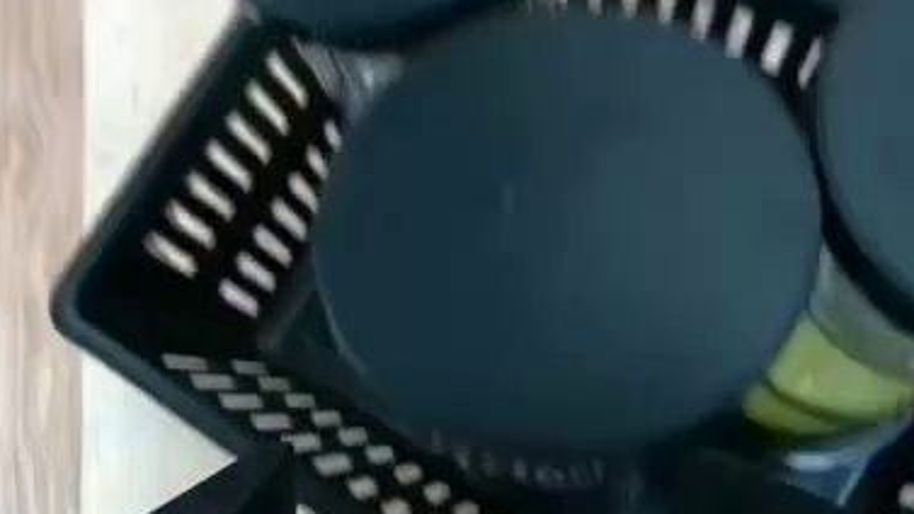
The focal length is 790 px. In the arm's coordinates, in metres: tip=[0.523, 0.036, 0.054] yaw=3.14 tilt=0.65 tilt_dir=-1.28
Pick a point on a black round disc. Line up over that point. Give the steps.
Black round disc: at (570, 226)
Spot straight below the gripper: (490, 478)
Gap right in the picture ~ 0.013 m
Gap up in the picture ~ 0.019 m
Picture right, in the arm's axes = (cos(yaw), sin(yaw)) = (cos(3.14), sin(3.14)) = (-1.000, 0.002)
Picture up, in the arm's axes = (-sin(yaw), cos(yaw)) = (-0.002, -1.000)
Move = gap right * picture right + gap up * picture up = 0.013 * (-1.000, 0.002) + 0.019 * (-0.002, -1.000) = (-0.013, -0.019) m
New position = tip + move = (0.523, 0.036) + (-0.013, -0.019) = (0.510, 0.017) m
Length of the move = sqrt((-0.013)**2 + (-0.019)**2) = 0.023 m
Already lined up (within 0.02 m)? 0.023 >= 0.02, so no
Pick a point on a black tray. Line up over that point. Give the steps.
Black tray: at (183, 301)
Spot straight below the gripper: (490, 478)
Gap right in the picture ~ -0.062 m
Gap up in the picture ~ 0.038 m
Picture right, in the arm's axes = (cos(yaw), sin(yaw)) = (cos(3.14), sin(3.14)) = (-1.000, 0.002)
Picture up, in the arm's axes = (-sin(yaw), cos(yaw)) = (-0.002, -1.000)
Move = gap right * picture right + gap up * picture up = -0.062 * (-1.000, 0.002) + 0.038 * (-0.002, -1.000) = (0.062, -0.038) m
New position = tip + move = (0.523, 0.036) + (0.062, -0.038) = (0.585, -0.002) m
Length of the move = sqrt(0.062**2 + (-0.038)**2) = 0.073 m
Already lined up (within 0.02 m)? 0.073 >= 0.02, so no
